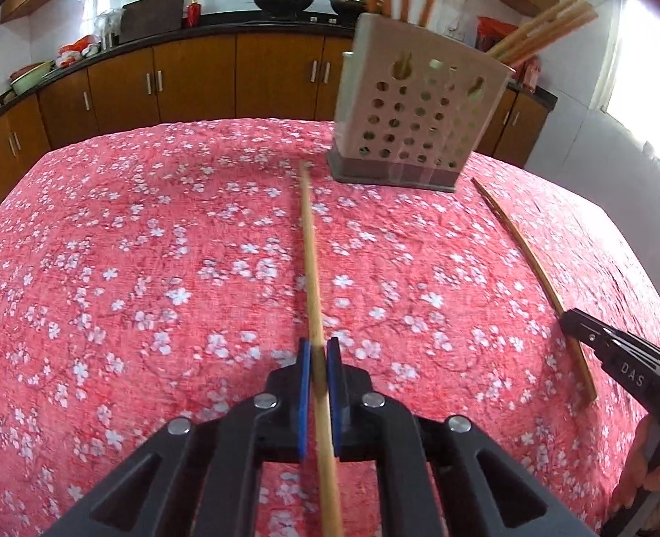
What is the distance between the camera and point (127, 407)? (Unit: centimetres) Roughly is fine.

9 cm

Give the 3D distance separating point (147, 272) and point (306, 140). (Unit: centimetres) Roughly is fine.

21 cm

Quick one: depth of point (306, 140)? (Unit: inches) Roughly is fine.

11 in

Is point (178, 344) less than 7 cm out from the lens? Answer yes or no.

no

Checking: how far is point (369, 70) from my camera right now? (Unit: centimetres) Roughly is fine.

15 cm

